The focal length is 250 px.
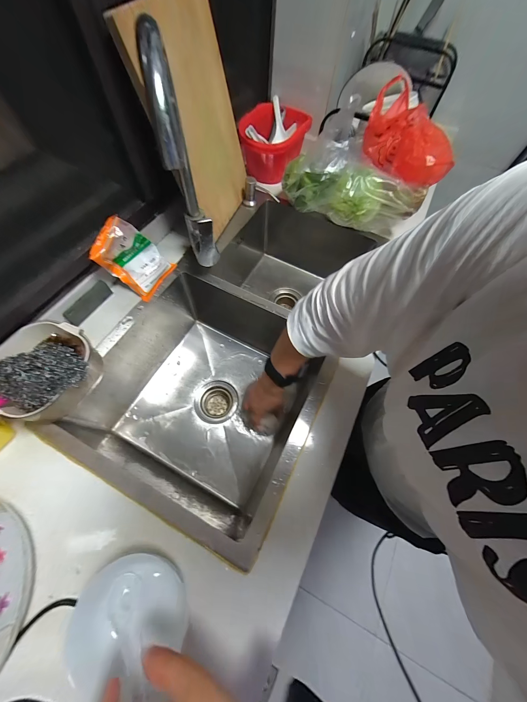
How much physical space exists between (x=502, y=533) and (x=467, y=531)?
3.2cm

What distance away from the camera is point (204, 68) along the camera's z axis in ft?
1.542

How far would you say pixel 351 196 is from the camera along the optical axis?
568mm

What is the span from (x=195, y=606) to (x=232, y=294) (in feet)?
1.707

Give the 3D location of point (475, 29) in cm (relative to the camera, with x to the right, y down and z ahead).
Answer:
(60.1, -91.1, 70.2)

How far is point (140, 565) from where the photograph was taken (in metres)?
0.332

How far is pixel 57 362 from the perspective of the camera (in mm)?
372

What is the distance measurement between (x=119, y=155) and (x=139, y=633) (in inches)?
28.21

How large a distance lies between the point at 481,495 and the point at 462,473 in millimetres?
18

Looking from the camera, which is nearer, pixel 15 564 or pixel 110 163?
pixel 15 564

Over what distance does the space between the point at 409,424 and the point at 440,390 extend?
62 mm

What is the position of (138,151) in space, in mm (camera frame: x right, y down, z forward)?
(-227, -364, 452)

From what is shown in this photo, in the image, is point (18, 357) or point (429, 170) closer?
point (18, 357)

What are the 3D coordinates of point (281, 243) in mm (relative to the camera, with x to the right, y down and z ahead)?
(78, -456, 1050)

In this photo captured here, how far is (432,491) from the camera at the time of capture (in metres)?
0.257

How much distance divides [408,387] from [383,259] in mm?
145

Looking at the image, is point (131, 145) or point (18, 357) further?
point (131, 145)

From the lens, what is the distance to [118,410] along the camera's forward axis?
593 mm

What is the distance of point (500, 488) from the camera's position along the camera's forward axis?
0.643 feet

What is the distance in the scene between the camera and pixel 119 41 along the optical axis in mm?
342

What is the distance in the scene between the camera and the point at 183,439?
1.985 feet

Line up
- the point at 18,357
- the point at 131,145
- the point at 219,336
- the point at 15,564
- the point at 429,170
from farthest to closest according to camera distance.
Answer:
1. the point at 219,336
2. the point at 429,170
3. the point at 131,145
4. the point at 18,357
5. the point at 15,564

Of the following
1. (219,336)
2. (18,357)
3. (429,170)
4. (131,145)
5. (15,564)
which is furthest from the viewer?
(219,336)
